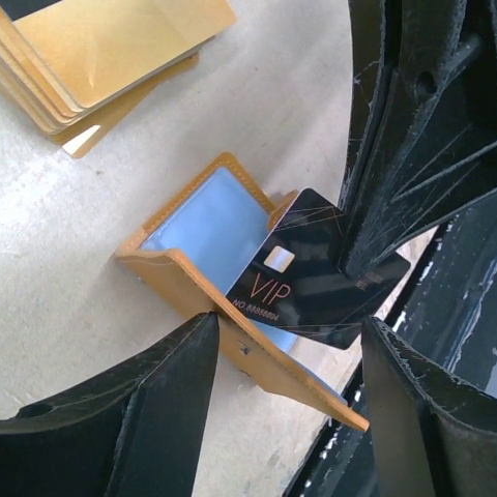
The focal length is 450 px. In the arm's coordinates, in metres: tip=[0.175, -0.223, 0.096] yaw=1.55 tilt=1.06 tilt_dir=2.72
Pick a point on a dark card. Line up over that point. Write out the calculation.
Dark card: pixel (294, 294)
Going straight down, the gripper lands at: (259, 321)
Error right in the picture ≈ 0.014 m
Error up in the picture ≈ 0.010 m
Picture right, in the arm's axes = (cos(yaw), sin(yaw)) = (cos(1.55), sin(1.55)) = (0.021, 1.000)
Picture up, in the arm's axes = (-sin(yaw), cos(yaw)) = (-1.000, 0.021)
Move = error right × picture right + error up × picture up = 0.014 × (0.021, 1.000) + 0.010 × (-1.000, 0.021) = (-0.010, 0.014) m
Goal = tip + move = (0.175, -0.223) + (-0.010, 0.014) = (0.165, -0.209) m
Length of the move = √((-0.010)² + 0.014²) = 0.017 m
Lined up to begin with (within 0.02 m)? 0.017 < 0.02, so yes
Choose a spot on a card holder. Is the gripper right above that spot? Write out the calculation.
Card holder: pixel (184, 233)
Going straight down, the gripper lands at: (259, 321)
Error right in the picture ≈ -0.008 m
Error up in the picture ≈ 0.040 m
Picture right, in the arm's axes = (cos(yaw), sin(yaw)) = (cos(1.55), sin(1.55)) = (0.021, 1.000)
Picture up, in the arm's axes = (-sin(yaw), cos(yaw)) = (-1.000, 0.021)
Move = error right × picture right + error up × picture up = -0.008 × (0.021, 1.000) + 0.040 × (-1.000, 0.021) = (-0.040, -0.007) m
Goal = tip + move = (0.175, -0.223) + (-0.040, -0.007) = (0.135, -0.230) m
Length of the move = √((-0.040)² + (-0.007)²) = 0.041 m
Lined up (within 0.02 m)? 0.041 ≥ 0.02, so no
